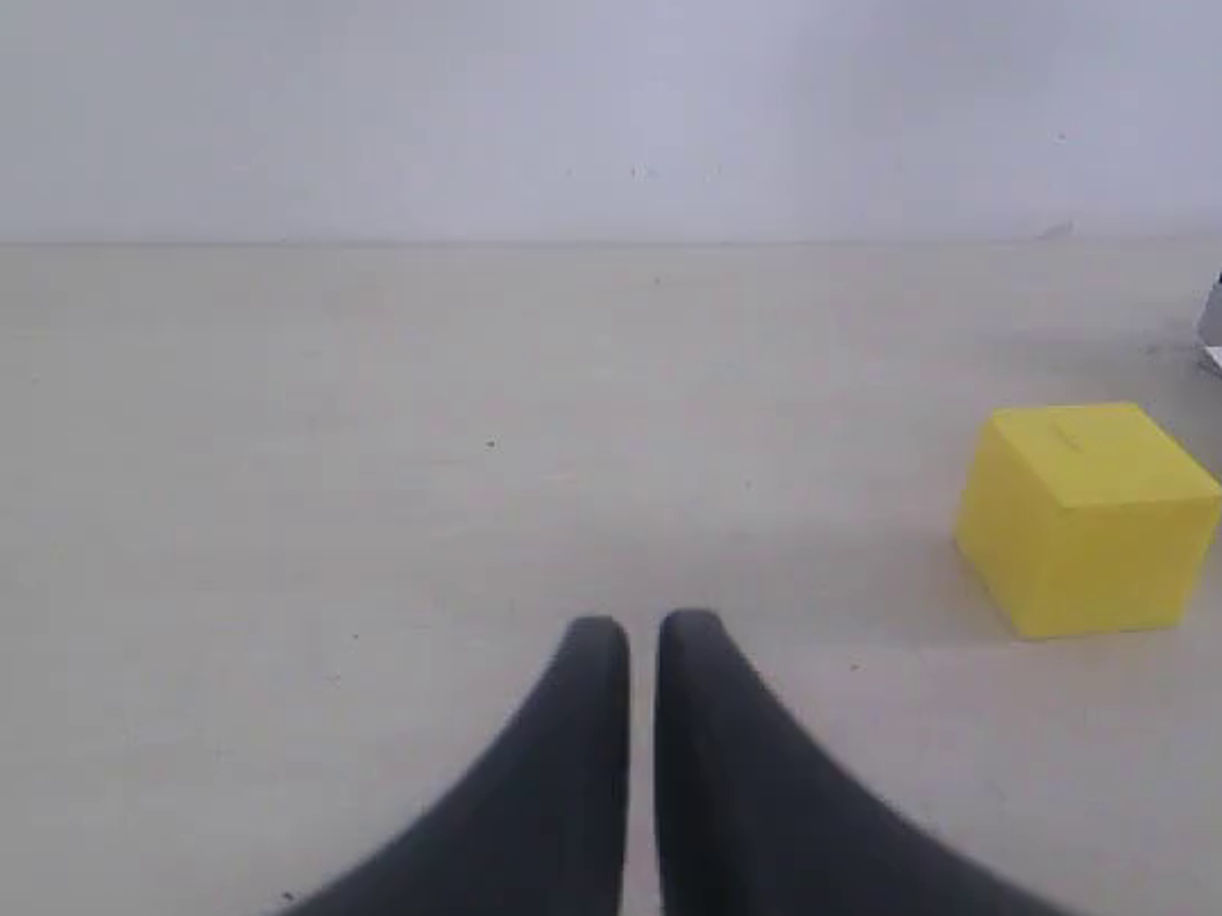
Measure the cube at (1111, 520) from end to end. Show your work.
True span ≈ 8.9 cm
Opposite edges: (957, 520), (1220, 520)
Span in pixels = 1220 − 957 = 263 px
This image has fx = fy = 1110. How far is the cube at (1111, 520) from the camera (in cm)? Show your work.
Depth = focal length × true span / span in pixels = 1110 × 8.9 / 263 = 37.6 cm
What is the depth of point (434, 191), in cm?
64.7
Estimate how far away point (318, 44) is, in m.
0.593
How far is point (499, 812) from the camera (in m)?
0.076
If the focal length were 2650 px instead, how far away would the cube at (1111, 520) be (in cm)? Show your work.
Depth = focal length × true span / span in pixels = 2650 × 8.9 / 263 = 89.7 cm
